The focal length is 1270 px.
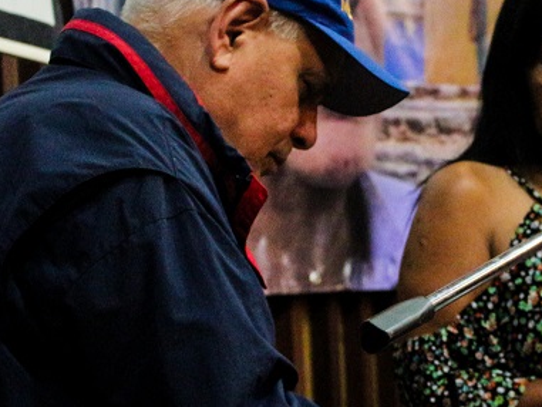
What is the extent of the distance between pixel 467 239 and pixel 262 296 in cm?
72

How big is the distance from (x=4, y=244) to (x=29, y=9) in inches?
45.7

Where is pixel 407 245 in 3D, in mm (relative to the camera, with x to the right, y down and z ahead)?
(197, 60, 1818)

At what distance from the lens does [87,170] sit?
1016 mm

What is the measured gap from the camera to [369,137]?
3.25 metres

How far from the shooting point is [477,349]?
67.6 inches

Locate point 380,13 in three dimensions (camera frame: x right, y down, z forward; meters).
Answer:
(0.28, -0.48, 3.24)

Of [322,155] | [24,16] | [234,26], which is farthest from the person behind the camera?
[322,155]

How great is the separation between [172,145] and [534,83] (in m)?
0.96

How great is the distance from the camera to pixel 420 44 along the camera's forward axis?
10.8 feet

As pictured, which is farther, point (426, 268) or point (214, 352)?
point (426, 268)

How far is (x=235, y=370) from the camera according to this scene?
982 mm

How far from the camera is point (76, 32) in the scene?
3.97 feet

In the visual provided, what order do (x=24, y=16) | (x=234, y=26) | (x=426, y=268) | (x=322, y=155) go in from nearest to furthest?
1. (x=234, y=26)
2. (x=426, y=268)
3. (x=24, y=16)
4. (x=322, y=155)

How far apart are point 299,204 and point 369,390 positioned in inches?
22.0

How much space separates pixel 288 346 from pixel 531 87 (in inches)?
58.4

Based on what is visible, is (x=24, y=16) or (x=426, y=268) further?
(x=24, y=16)

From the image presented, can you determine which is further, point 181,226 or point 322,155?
point 322,155

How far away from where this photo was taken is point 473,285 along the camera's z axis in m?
1.32

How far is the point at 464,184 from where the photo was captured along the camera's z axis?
1810 millimetres

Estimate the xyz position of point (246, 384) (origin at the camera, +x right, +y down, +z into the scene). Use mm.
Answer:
(-19, 141, 987)

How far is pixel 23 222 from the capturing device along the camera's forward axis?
3.34 ft

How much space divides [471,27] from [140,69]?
227 cm
